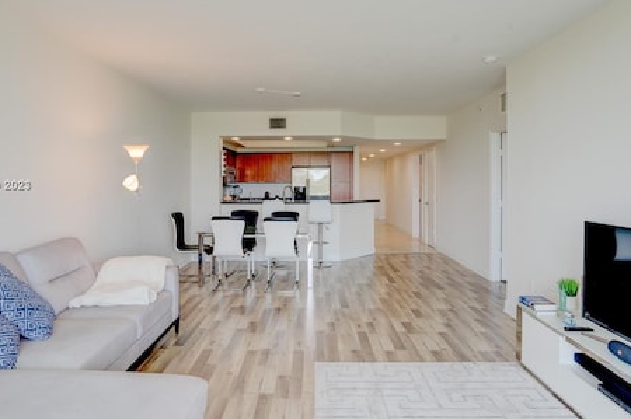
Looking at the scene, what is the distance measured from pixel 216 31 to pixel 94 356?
257 centimetres

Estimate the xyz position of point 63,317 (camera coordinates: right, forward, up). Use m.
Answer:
(-1.73, 2.79, -0.73)

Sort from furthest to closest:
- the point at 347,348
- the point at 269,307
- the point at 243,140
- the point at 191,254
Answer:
the point at 243,140, the point at 191,254, the point at 269,307, the point at 347,348

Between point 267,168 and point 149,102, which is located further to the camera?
point 267,168

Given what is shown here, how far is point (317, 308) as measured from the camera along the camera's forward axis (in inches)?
186

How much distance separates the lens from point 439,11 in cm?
305

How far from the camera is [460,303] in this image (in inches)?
195

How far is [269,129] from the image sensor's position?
23.6 feet

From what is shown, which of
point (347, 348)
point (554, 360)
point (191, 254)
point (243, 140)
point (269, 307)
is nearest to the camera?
point (554, 360)

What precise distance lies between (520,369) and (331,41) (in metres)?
3.08

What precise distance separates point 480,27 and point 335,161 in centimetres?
644

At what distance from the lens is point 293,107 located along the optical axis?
6826 millimetres

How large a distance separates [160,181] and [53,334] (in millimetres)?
3627

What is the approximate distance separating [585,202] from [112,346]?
354cm

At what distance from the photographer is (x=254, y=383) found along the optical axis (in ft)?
9.71

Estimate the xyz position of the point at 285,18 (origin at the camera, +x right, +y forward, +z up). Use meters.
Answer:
(-0.24, 3.11, 1.49)

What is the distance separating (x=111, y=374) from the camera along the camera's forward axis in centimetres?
201

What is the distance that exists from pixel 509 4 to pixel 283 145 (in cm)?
678

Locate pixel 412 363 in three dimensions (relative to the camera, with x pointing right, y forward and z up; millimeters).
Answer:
(753, 3311, -1195)

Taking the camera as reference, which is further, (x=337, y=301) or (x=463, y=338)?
(x=337, y=301)

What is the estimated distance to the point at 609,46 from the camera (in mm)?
2961

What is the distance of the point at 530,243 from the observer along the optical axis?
13.4 feet

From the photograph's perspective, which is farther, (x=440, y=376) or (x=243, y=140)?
(x=243, y=140)
